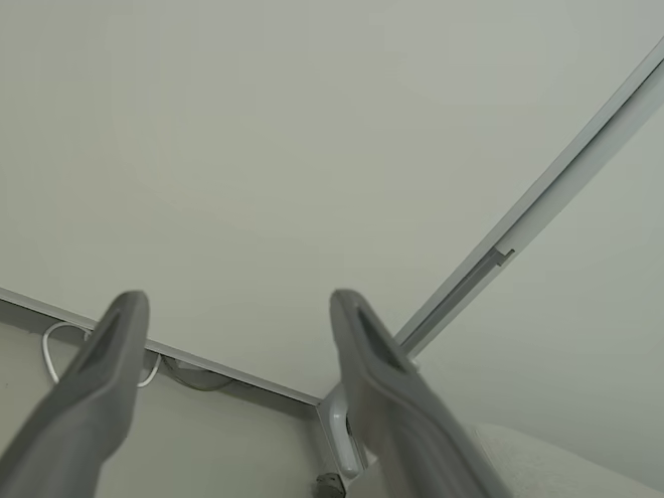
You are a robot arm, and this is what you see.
Say whether the spot at column 524, row 71 is located less than 2000 mm from the camera that shot this.
Yes.
How far off is the spot at column 390, row 237 from the spot at column 646, row 378 (millimetres)?
734 mm.
Give me the range from the camera to the spot at column 314, row 173. I need it in millimetres.
709 mm.
Nearer to camera: the spot at column 646, row 378, or the spot at column 467, row 167?
The spot at column 467, row 167.
Can you measure the spot at column 467, row 167 to the spot at column 199, row 250 (millimetres)?
413 mm.
Find the distance between the spot at column 199, row 250 and the camera. I need it in millimetres.
723 mm.
